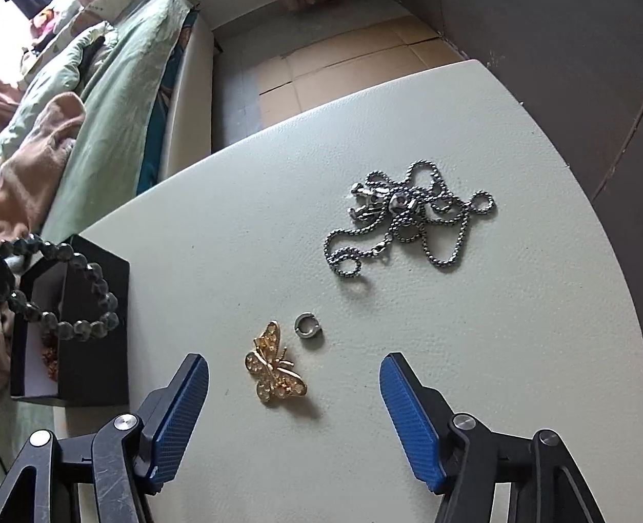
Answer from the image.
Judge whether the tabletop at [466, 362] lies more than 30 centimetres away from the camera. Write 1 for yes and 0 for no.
0

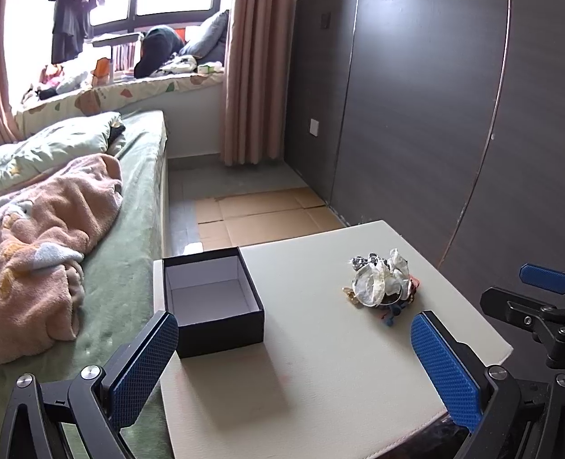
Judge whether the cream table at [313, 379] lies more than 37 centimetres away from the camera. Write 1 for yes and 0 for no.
0

